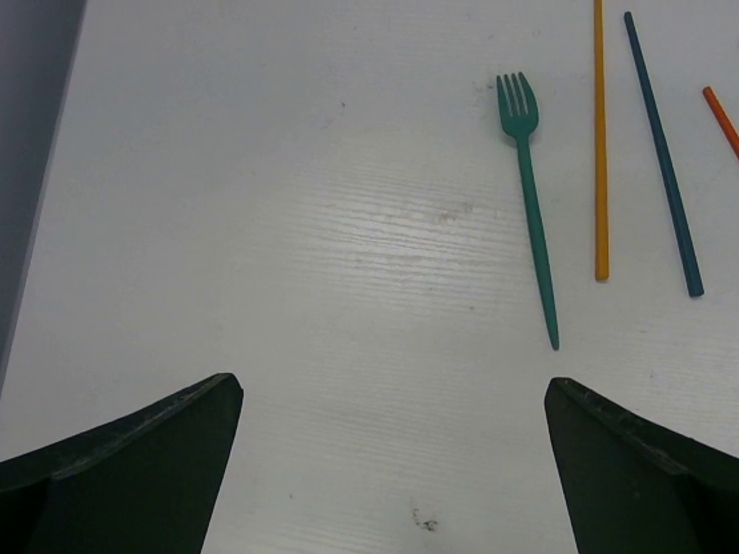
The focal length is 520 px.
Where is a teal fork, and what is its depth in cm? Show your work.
Pixel: (530, 200)
Edge pixels: (512, 73), (558, 348)
Apparent span = √((558 - 512)² + (348 - 73)²) = 279 px
True span ≈ 17.6 cm
Distance from the camera = focal length × true span / apparent span = 520 × 17.6 / 279 = 32.8 cm
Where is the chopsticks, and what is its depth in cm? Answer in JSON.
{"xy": [601, 133], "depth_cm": 32.0}
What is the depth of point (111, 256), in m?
0.34
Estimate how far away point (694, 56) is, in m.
0.32
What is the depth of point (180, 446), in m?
0.11
